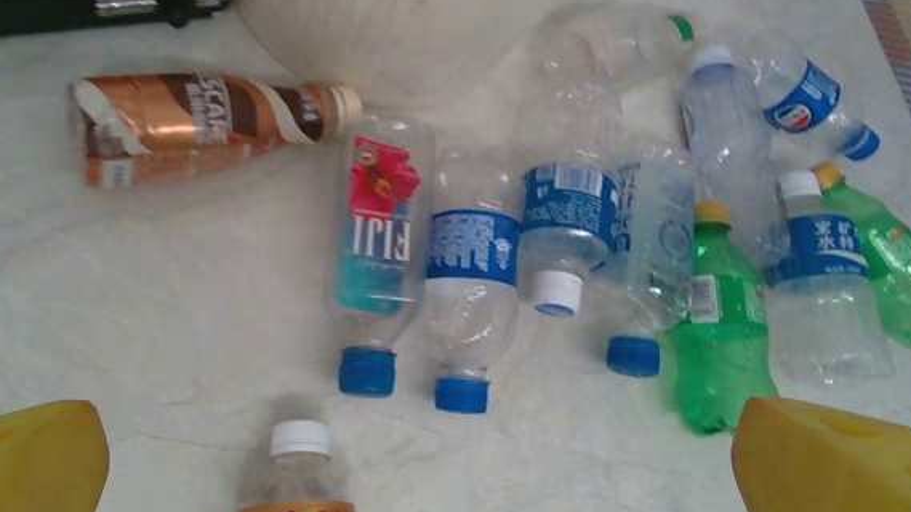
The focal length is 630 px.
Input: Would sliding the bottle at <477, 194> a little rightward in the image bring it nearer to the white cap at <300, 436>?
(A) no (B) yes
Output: A
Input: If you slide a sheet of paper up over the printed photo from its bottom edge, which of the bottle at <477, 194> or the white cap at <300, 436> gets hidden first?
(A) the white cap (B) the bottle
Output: A
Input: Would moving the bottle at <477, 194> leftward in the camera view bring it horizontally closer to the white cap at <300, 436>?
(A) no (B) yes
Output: B
